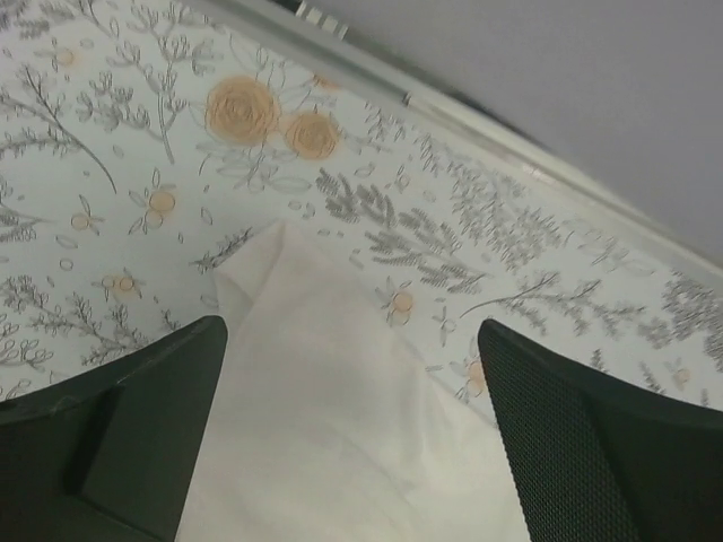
Work out how far left or right the cloth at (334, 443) is from the claw. Give it in millimetres. 8 mm left
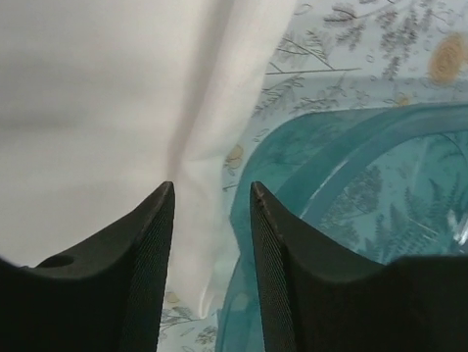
Work out how far left or right the translucent blue plastic tub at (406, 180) is from the claw. Give it in millimetres. 167 mm right
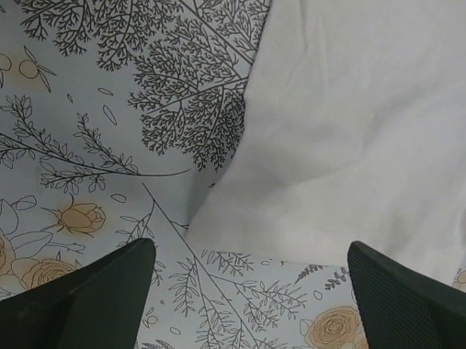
Work out how far left or right the cloth at (398, 135) is from the claw. Give it in millimetres. 77 mm right
